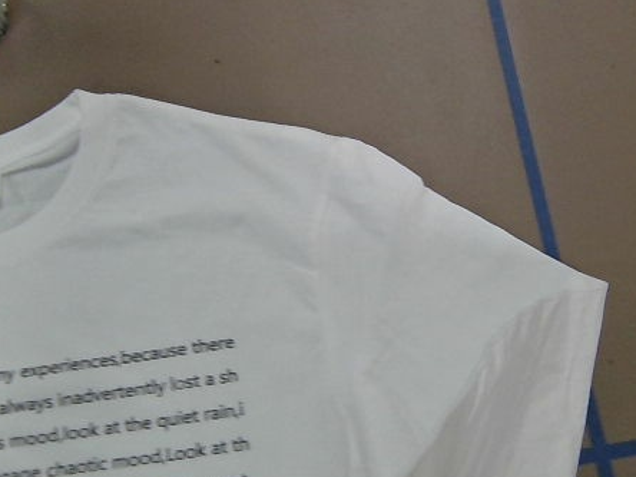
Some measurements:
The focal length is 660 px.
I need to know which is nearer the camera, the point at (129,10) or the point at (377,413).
The point at (377,413)
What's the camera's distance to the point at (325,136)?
0.485 m
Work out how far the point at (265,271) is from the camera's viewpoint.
0.469 m
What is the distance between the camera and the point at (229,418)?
0.449 m
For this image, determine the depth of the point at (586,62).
0.485 m
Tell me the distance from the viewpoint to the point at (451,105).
0.485 m
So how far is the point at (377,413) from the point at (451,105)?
0.227 m
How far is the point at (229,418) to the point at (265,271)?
0.103 m
